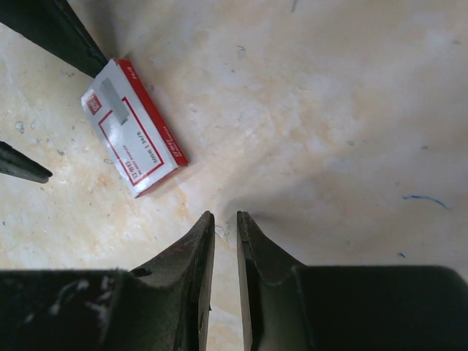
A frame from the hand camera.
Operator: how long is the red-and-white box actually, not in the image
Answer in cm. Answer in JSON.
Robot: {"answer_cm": 6.9}
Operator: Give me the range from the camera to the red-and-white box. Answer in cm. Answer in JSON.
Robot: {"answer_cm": 15.6}
